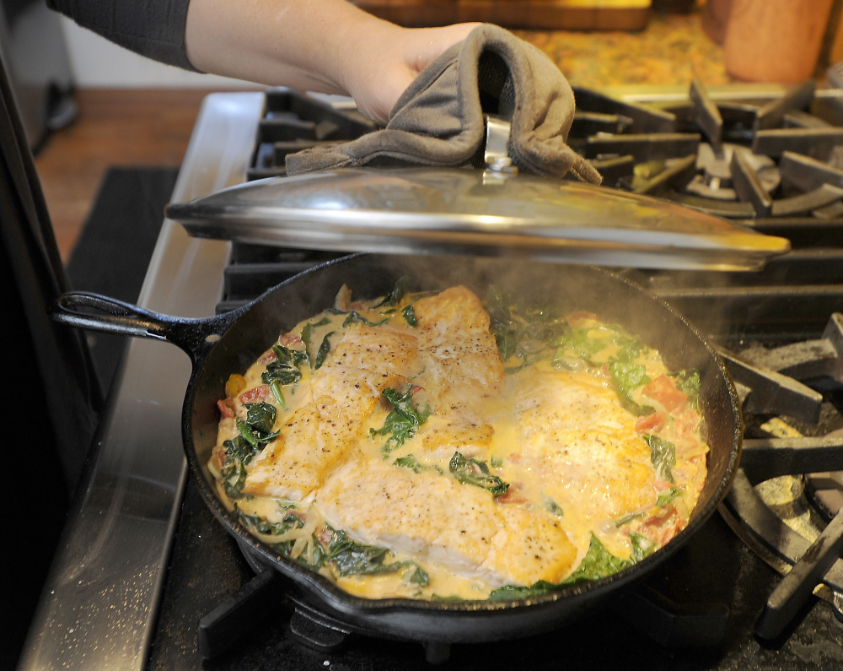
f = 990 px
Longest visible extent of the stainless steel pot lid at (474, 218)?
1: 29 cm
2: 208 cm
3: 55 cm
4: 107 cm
1
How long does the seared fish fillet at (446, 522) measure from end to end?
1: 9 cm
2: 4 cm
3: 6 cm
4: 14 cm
4
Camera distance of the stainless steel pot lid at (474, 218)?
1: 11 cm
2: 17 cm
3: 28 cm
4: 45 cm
4
